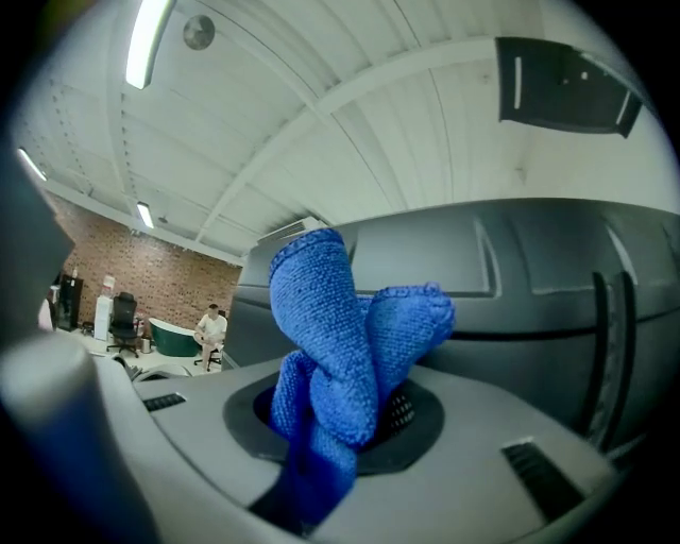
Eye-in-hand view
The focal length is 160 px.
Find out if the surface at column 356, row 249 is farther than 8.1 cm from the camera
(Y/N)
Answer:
Y
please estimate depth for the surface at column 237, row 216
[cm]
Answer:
240.1 cm
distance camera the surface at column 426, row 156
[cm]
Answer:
111.7 cm
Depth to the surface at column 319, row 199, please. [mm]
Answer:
1899 mm
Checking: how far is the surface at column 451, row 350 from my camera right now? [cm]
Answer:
9.0 cm
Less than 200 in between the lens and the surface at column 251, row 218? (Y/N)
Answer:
Y
